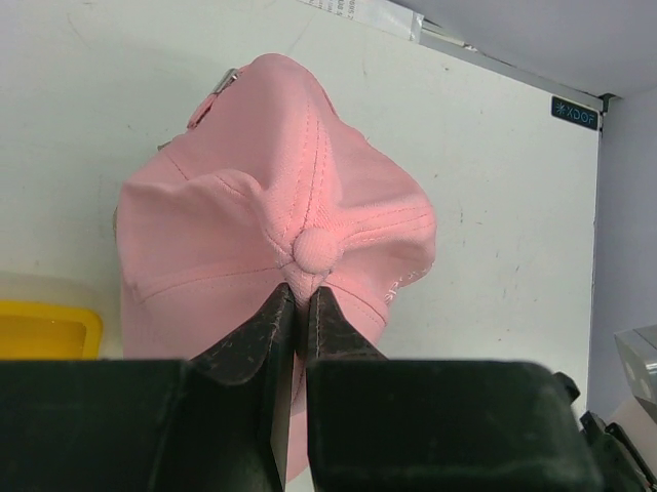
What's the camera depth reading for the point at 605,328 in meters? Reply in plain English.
It's roughly 0.677 meters from the lens.
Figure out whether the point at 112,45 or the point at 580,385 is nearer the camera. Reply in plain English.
It looks like the point at 112,45 is nearer.
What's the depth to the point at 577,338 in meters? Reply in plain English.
0.645 meters.
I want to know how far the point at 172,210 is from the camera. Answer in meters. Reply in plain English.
Estimated at 0.180 meters.
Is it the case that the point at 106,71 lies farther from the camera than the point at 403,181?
yes
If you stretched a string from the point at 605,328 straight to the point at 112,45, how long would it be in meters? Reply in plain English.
Approximately 0.826 meters.
